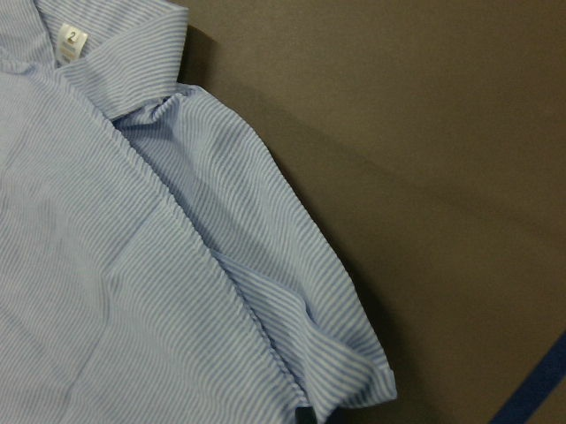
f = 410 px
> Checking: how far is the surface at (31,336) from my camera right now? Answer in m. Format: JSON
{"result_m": 0.250}
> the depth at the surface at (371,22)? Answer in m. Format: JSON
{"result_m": 0.198}
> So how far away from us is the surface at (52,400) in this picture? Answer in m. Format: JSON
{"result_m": 0.238}
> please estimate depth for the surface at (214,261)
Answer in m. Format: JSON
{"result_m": 0.192}
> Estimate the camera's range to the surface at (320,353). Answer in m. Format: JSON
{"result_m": 0.153}
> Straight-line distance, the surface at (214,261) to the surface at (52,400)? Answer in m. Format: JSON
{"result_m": 0.143}
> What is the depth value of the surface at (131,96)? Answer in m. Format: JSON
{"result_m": 0.229}
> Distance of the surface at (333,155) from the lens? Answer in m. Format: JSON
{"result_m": 0.200}
